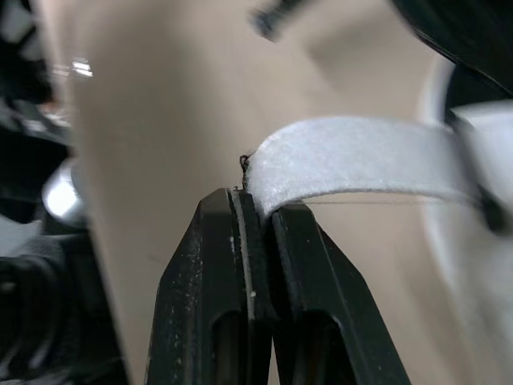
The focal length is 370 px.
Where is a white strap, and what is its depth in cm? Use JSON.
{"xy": [355, 163], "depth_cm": 7.6}
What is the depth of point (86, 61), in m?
0.23
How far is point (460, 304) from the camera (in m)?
0.11
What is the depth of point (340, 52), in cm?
16.0
